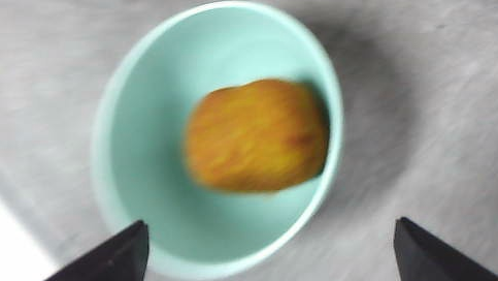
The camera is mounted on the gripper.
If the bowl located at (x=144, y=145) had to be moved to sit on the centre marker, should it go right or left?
right
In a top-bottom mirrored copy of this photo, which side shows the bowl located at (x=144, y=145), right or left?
left
